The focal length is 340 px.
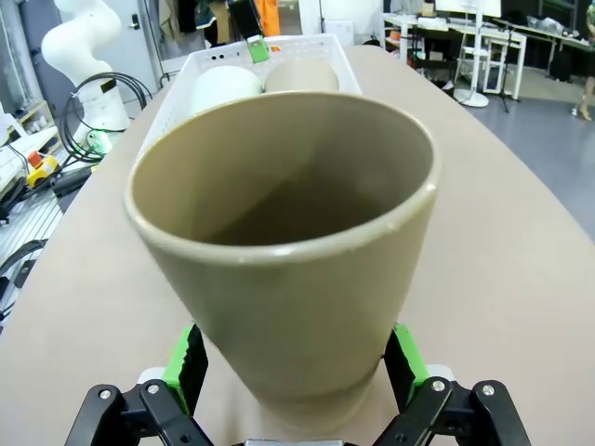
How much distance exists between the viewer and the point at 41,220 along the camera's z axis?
0.632 m

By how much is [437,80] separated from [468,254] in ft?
9.581

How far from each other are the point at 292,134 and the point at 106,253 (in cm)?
27.0

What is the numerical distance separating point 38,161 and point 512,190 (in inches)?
40.50

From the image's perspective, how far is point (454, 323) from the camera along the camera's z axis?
0.214 m

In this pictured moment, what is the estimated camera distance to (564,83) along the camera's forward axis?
3434 mm

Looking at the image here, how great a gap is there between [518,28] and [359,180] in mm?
4940

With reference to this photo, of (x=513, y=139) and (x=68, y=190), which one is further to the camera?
(x=513, y=139)

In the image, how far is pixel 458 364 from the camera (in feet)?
0.626

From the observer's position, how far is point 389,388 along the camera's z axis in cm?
18.7

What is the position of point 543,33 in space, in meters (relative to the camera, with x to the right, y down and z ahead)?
(3.200, -2.635, 3.003)

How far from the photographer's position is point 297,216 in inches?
5.67

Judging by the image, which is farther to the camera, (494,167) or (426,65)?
(426,65)

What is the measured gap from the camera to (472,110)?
2576mm

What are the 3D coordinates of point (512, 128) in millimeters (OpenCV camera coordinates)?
(1754, -872, 2298)

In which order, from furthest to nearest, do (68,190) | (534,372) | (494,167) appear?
(68,190)
(494,167)
(534,372)

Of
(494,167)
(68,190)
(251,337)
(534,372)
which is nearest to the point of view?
(251,337)

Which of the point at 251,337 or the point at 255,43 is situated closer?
the point at 251,337

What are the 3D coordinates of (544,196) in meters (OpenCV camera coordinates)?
(0.273, -0.043, 0.306)

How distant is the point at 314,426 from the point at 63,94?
17.466ft

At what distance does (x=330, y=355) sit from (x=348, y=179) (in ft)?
0.216

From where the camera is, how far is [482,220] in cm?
28.7

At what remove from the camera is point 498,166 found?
352 millimetres
